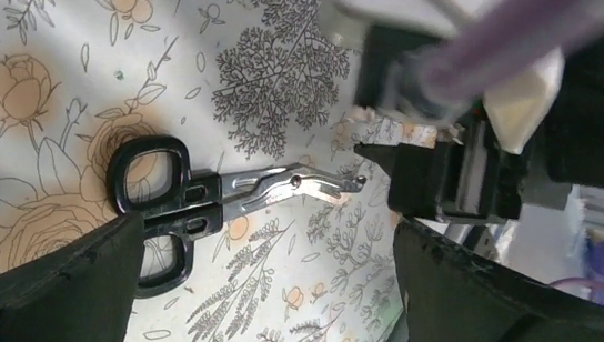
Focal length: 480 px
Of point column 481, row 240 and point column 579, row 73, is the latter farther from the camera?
Nope
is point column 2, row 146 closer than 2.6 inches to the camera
Nope
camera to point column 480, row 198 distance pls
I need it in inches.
5.7 inches
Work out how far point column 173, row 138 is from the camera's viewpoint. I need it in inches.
7.0 inches
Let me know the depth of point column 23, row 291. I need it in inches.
3.1 inches
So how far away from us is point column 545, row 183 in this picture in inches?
6.5 inches
